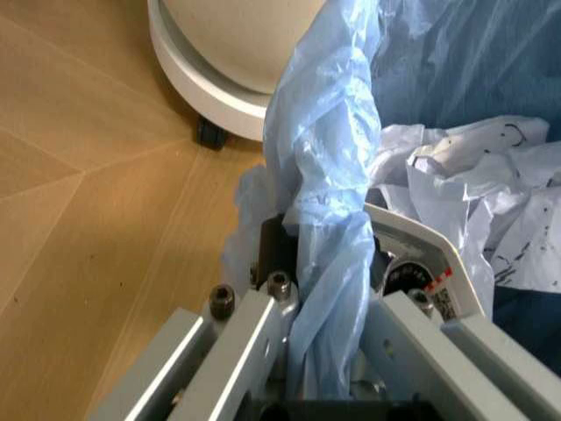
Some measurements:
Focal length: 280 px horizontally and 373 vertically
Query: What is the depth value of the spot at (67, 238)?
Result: 39.9 cm.
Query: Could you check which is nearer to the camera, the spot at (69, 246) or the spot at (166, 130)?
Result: The spot at (69, 246).
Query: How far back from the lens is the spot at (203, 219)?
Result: 45.6 cm.
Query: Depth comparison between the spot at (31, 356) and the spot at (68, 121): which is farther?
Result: The spot at (68, 121).
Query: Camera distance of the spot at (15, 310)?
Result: 35.8 cm.
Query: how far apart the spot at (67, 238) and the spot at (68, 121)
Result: 15.2 cm.
